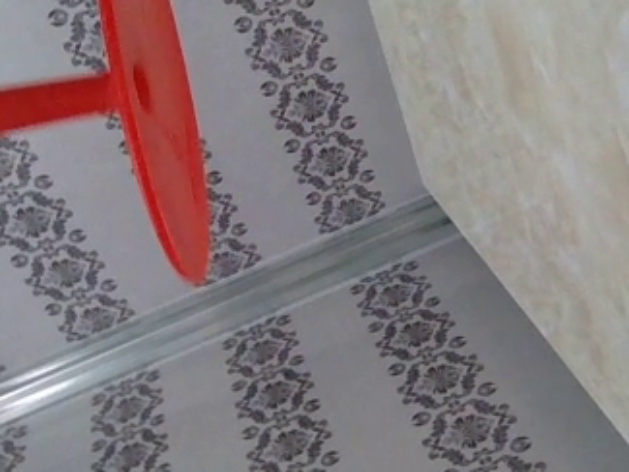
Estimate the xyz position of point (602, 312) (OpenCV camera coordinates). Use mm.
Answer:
(146, 39, 379)

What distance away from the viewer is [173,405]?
692 mm

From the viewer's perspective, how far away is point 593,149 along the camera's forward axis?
0.31 metres

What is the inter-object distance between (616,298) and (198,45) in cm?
41.8

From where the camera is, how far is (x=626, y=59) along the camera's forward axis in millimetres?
253

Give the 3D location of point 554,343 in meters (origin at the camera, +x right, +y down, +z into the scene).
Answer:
(0.158, 0.071, 0.492)

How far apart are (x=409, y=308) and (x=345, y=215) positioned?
120 millimetres

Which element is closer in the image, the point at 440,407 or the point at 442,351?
the point at 440,407

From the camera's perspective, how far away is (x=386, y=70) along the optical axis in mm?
683

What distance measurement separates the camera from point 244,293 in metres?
0.75

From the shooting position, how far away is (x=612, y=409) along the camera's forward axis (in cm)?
42.8

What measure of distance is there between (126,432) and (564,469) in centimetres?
38.0

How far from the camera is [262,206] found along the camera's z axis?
0.73 m

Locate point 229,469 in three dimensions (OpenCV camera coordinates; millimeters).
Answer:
(-68, 187, 612)

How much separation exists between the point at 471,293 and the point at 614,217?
1.202 feet

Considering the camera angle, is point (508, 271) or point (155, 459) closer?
point (508, 271)

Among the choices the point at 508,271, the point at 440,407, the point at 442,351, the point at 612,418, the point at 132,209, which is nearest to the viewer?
the point at 612,418

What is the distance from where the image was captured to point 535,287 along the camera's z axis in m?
0.48

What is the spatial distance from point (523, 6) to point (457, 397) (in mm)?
353

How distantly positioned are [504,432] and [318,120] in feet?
1.04

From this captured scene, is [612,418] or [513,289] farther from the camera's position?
[513,289]

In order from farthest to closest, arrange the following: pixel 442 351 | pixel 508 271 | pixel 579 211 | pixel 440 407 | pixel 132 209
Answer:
pixel 132 209, pixel 442 351, pixel 440 407, pixel 508 271, pixel 579 211

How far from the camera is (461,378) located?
0.61m
